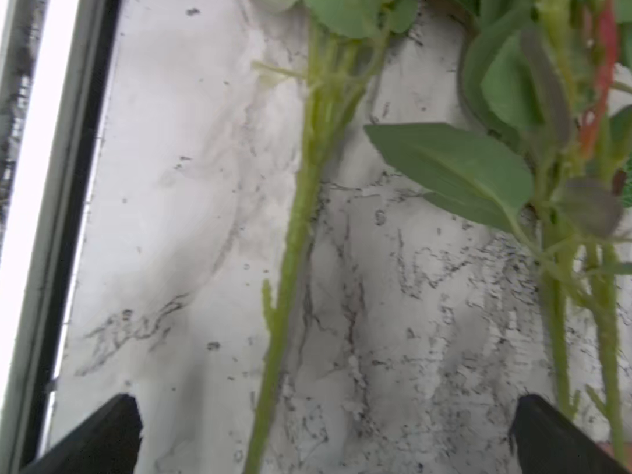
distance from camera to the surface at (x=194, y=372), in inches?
I'd estimate 6 in.
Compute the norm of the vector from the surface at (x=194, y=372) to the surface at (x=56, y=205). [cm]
Around 7 cm, point to point.
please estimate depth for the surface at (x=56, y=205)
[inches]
5 in from the camera.
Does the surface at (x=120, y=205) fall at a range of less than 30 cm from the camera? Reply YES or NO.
YES.
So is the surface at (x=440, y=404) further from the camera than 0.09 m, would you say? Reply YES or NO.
YES.
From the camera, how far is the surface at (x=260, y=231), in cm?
I'd estimate 15 cm.
